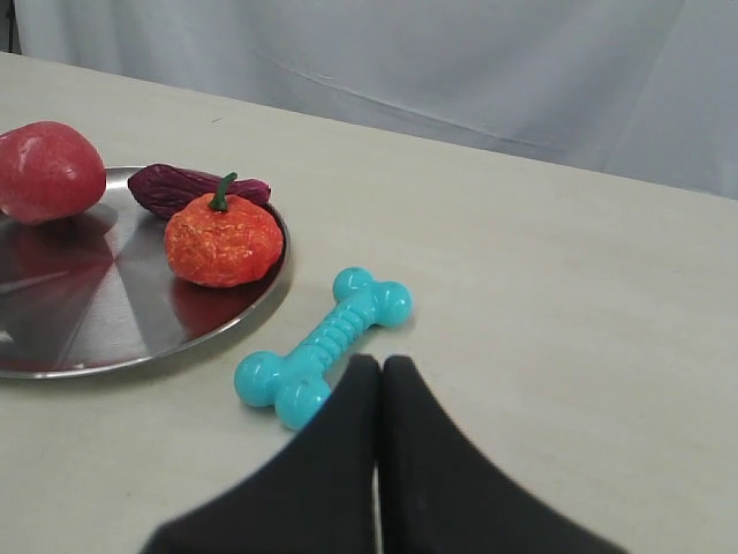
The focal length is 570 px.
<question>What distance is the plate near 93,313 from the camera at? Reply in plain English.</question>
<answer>The distance between the lens and the plate near 93,313 is 0.383 metres.</answer>
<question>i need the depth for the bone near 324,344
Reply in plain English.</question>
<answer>From the lens, the bone near 324,344 is about 0.347 metres away.</answer>
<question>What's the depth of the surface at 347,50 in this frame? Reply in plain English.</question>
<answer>From where the picture was taken, the surface at 347,50 is about 1.072 metres away.</answer>
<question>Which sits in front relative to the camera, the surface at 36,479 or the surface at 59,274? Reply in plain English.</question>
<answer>Between the surface at 36,479 and the surface at 59,274, the one more in the foreground is the surface at 36,479.</answer>
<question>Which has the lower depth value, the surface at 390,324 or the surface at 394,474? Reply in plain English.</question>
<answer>Weighing the surface at 390,324 against the surface at 394,474 for camera distance, the nearer is the surface at 394,474.</answer>
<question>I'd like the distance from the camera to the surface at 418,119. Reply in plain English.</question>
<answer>Relative to the camera, the surface at 418,119 sits at a depth of 1.108 metres.</answer>
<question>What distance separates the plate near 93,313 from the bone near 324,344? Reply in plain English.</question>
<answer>The distance separating the plate near 93,313 and the bone near 324,344 is roughly 0.161 metres.</answer>
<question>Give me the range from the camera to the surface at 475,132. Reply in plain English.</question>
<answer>The camera depth at the surface at 475,132 is 1.084 metres.</answer>
